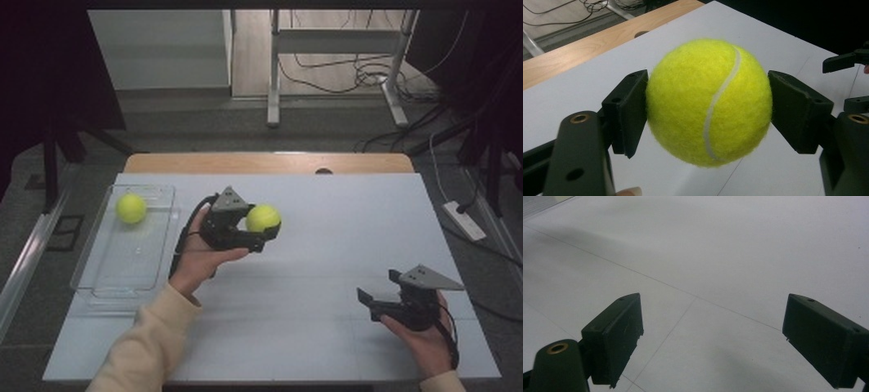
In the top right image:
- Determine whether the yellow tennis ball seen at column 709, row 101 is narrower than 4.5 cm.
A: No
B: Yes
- A
